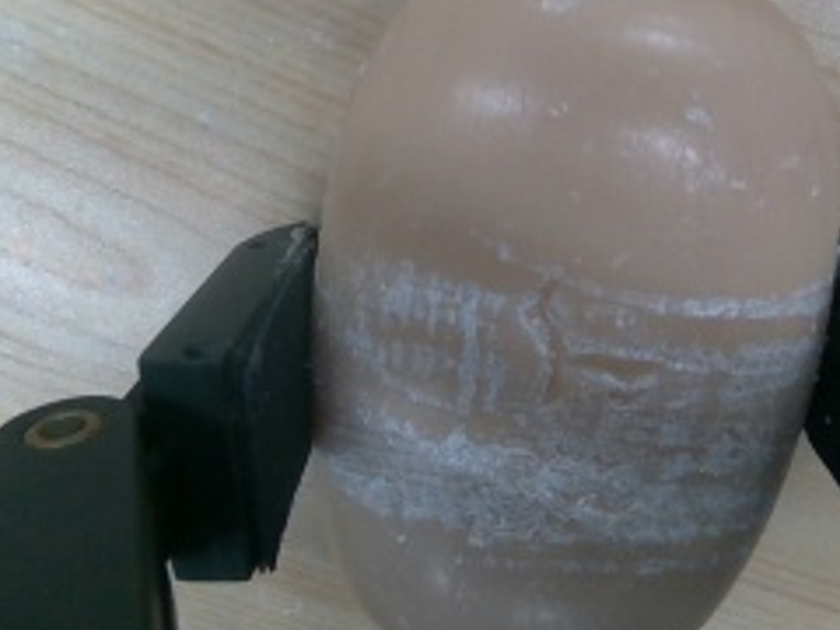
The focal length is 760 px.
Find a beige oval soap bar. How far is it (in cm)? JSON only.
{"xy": [579, 225], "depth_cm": 7.0}
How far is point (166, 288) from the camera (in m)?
0.10
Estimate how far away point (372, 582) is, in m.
0.09
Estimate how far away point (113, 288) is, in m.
0.10
